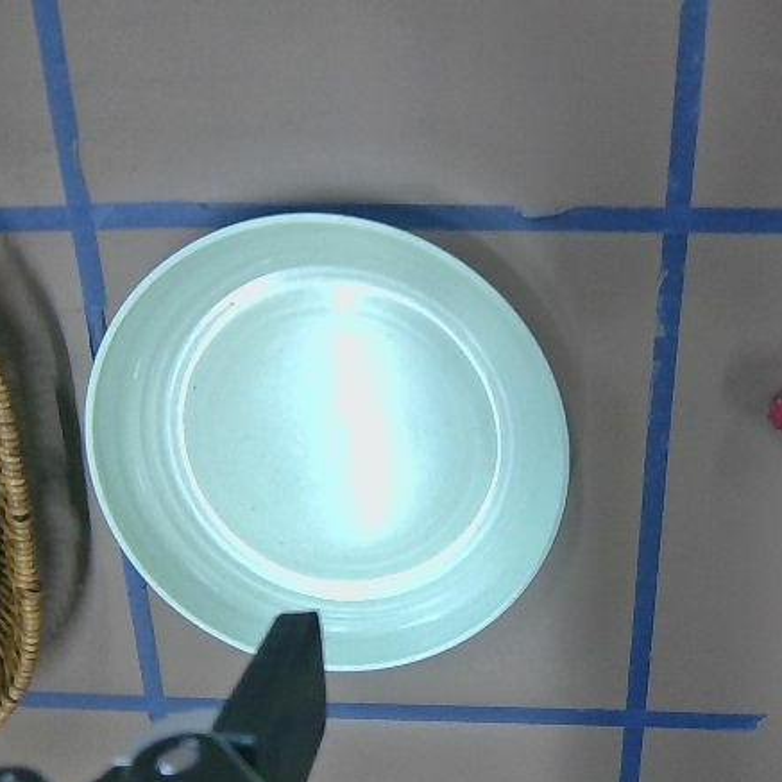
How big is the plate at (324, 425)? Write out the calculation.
Actual size ~ 19.5 cm
Opposite edges: (88, 442), (568, 442)
Size in pixels = 568 - 88 = 480 px
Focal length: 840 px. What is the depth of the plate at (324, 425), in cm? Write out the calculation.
Distance from the camera = focal length * actual size / size in pixels = 840 * 19.5 / 480 = 34.1 cm
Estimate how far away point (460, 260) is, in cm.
33.4
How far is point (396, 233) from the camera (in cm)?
30.5
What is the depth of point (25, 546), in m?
0.343
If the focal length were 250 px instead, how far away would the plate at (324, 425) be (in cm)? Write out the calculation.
Distance from the camera = focal length * actual size / size in pixels = 250 * 19.5 / 480 = 10.2 cm
